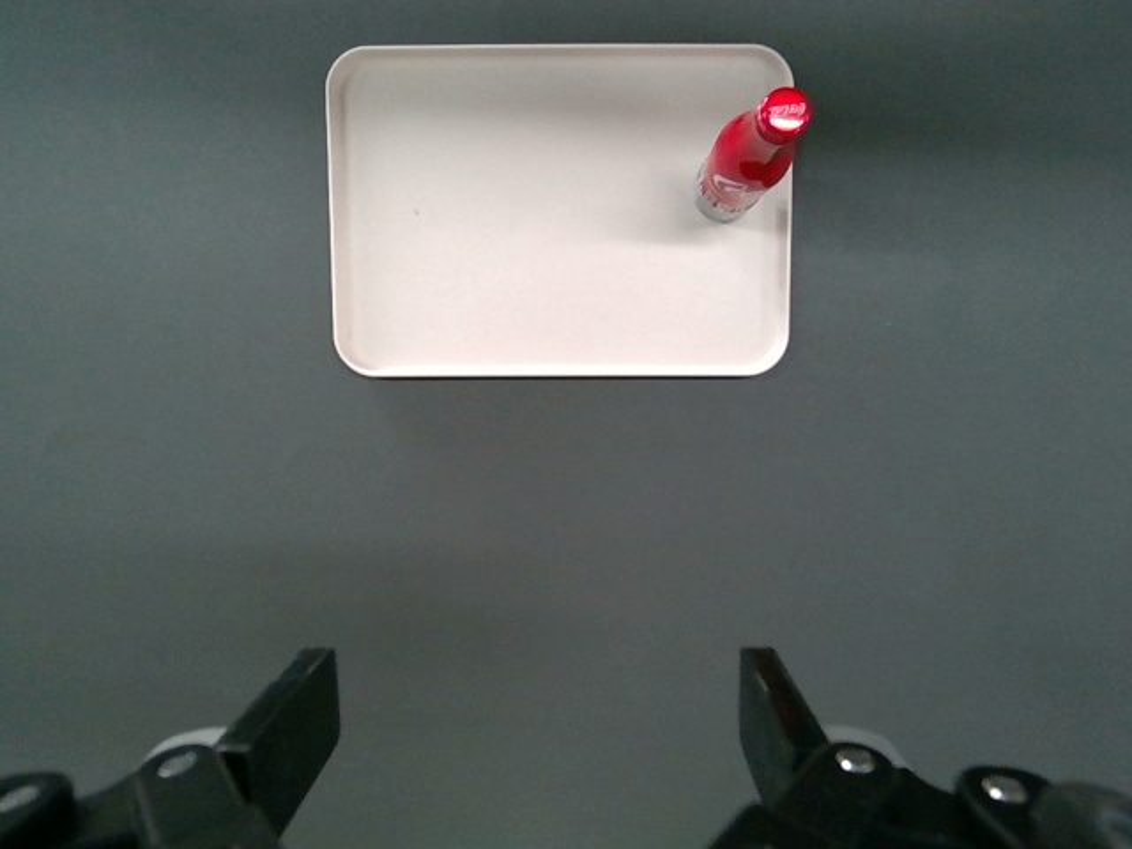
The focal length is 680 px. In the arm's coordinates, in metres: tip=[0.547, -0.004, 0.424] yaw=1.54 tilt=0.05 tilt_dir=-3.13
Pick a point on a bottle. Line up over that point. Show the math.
Bottle: pixel (749, 160)
Going straight down, the gripper lands at: (566, 448)
Error right in the picture ≈ 0.122 m
Error up in the picture ≈ 0.195 m
Picture right, in the arm's axes = (cos(yaw), sin(yaw)) = (cos(1.54), sin(1.54)) = (0.031, 1.000)
Picture up, in the arm's axes = (-sin(yaw), cos(yaw)) = (-1.000, 0.031)
Move = error right × picture right + error up × picture up = 0.122 × (0.031, 1.000) + 0.195 × (-1.000, 0.031) = (-0.191, 0.128) m
Goal = tip + move = (0.547, -0.004) + (-0.191, 0.128) = (0.356, 0.124) m
Length of the move = √((-0.191)² + 0.128²) = 0.230 m
Lined up to begin with (within 0.02 m)? 0.230 ≥ 0.02, so no
